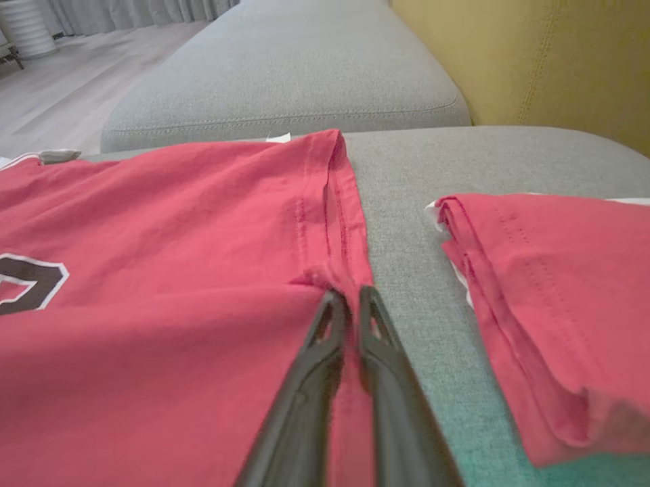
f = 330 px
Find the real distance, not the image one, between the spot at column 82, row 65 and the spot at column 465, row 295. (in inches)

112.6 inches

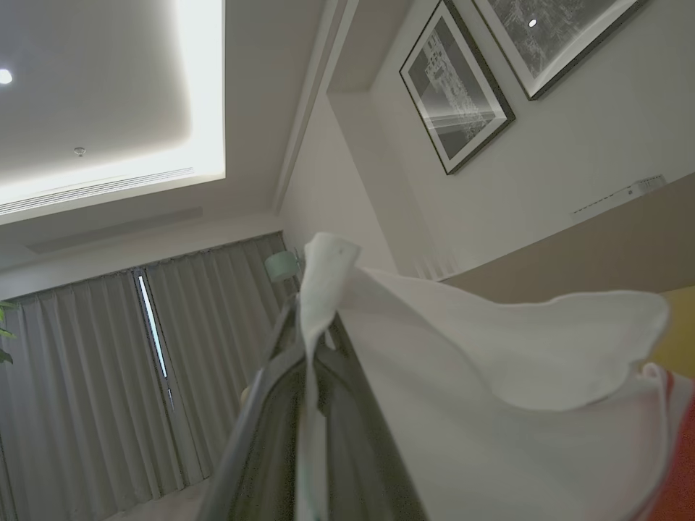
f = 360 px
Find the real distance, not the image one, between the spot at column 182, row 121 and the spot at column 161, row 221. (in inches)

47.1 inches

